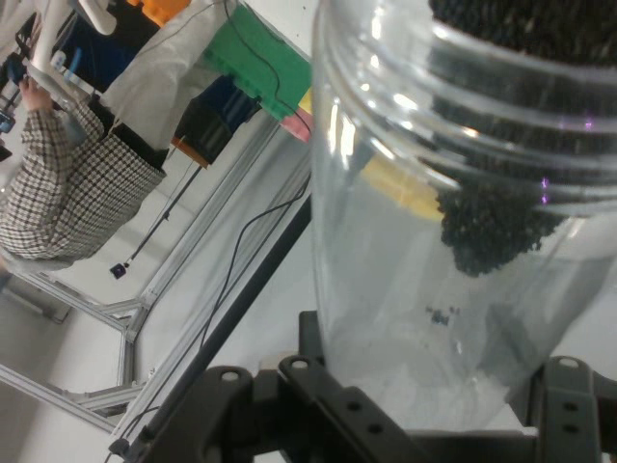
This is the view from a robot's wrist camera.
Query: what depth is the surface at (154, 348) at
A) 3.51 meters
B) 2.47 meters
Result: B) 2.47 meters
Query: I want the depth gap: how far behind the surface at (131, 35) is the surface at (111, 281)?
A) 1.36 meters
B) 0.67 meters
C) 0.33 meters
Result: B) 0.67 meters
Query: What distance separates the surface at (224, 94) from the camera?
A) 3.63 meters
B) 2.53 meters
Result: B) 2.53 meters
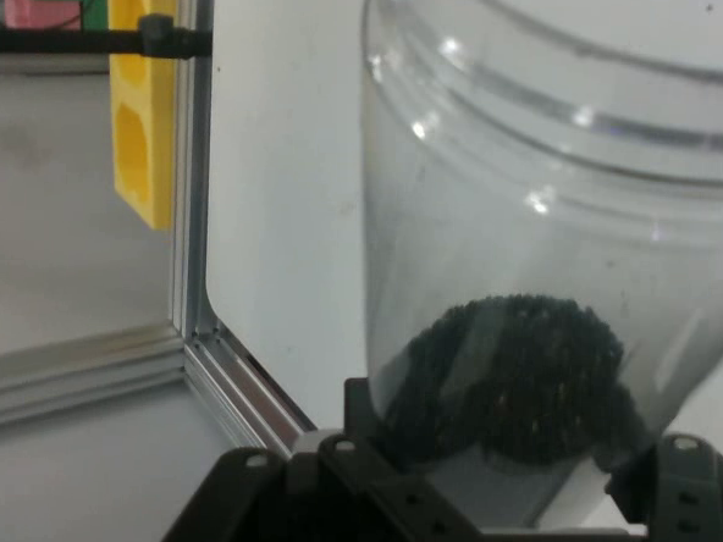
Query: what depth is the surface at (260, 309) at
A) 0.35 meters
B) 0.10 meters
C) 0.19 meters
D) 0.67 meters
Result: D) 0.67 meters
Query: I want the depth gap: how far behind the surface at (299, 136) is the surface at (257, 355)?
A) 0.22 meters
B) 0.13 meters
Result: B) 0.13 meters
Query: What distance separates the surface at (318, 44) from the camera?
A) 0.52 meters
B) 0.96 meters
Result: A) 0.52 meters
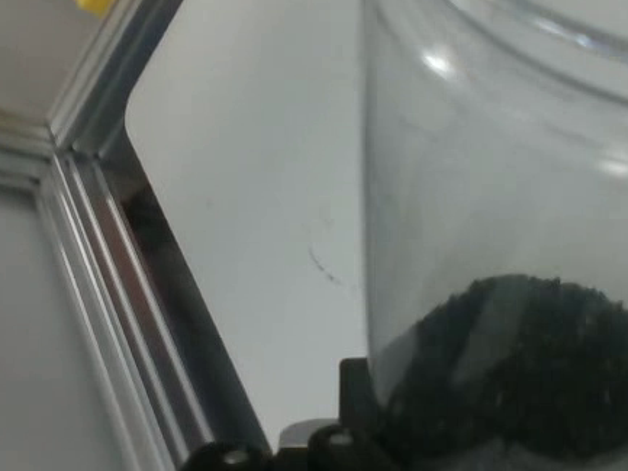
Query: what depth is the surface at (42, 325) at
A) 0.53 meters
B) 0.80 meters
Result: B) 0.80 meters
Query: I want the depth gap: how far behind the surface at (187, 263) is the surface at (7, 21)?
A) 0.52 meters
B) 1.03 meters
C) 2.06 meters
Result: A) 0.52 meters
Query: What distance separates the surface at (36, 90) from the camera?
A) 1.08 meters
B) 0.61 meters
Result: A) 1.08 meters
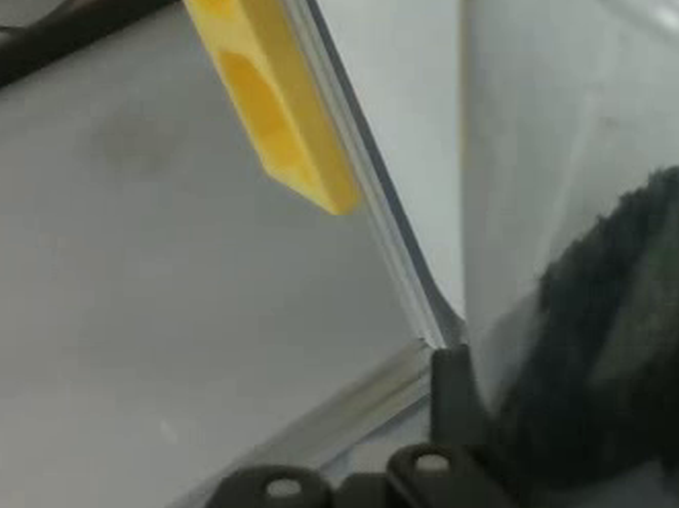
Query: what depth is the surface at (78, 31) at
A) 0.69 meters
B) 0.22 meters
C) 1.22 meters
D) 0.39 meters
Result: A) 0.69 meters
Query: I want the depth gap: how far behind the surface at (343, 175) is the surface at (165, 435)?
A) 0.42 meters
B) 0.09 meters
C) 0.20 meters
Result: C) 0.20 meters
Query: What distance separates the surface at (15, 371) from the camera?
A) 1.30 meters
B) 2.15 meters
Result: A) 1.30 meters
